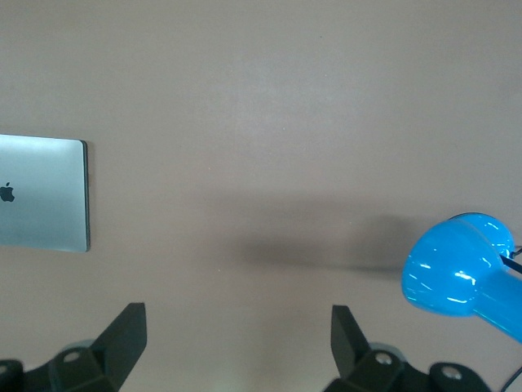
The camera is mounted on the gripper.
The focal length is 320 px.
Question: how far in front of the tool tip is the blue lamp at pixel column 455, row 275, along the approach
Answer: About 15.2 cm, forward only.

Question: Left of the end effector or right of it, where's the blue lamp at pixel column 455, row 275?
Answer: Should be right.

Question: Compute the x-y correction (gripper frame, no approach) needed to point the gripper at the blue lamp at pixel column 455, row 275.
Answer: The gripper should go 21.0 cm to the right and 3.9 cm down.

